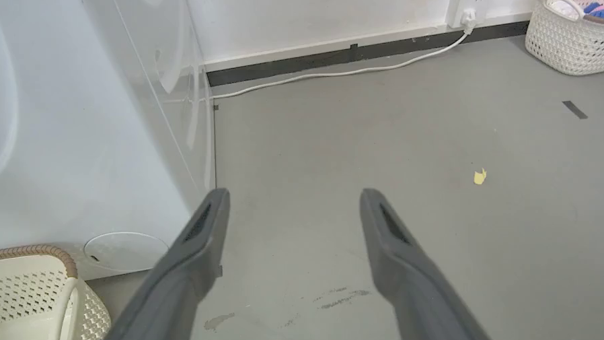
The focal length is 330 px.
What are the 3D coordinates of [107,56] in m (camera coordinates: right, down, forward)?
(-0.156, -0.091, 0.258)

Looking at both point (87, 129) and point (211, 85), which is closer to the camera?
point (87, 129)

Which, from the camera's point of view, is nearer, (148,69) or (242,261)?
(148,69)

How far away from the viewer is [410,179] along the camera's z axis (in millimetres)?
646

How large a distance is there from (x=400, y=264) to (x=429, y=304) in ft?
0.042

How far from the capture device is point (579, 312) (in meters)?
0.465

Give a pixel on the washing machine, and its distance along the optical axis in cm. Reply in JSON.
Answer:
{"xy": [58, 110], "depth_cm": 28.1}

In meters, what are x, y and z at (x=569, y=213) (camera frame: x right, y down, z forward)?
(0.461, 0.074, 0.576)

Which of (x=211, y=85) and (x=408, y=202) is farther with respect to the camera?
(x=211, y=85)

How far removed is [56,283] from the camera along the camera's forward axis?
1.455 feet

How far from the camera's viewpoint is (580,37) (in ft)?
2.505

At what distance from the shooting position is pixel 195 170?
0.478 meters

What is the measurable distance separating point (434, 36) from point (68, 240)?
93.6cm

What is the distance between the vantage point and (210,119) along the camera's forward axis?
75.5 cm

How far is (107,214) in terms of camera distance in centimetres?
39.1

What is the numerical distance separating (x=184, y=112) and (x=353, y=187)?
33.5 cm

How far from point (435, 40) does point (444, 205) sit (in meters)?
0.529

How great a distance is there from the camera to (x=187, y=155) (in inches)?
17.78
